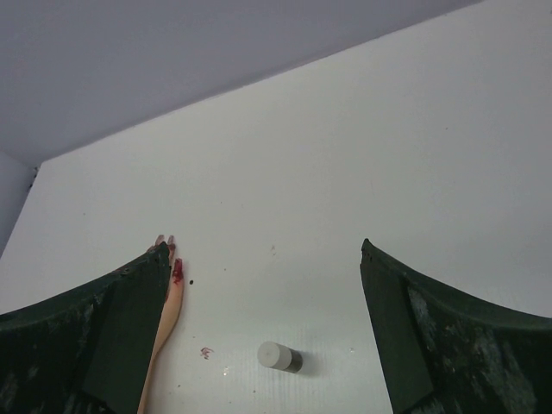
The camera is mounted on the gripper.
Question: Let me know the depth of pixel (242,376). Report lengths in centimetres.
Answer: Approximately 38.2 cm.

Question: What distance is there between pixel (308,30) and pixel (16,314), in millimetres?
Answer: Approximately 586 mm.

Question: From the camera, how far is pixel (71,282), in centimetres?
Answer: Approximately 57.8 cm.

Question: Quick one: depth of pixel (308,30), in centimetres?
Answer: Approximately 55.8 cm.

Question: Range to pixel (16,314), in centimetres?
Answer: Approximately 8.0 cm.

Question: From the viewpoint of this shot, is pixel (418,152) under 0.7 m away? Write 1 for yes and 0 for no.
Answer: 1

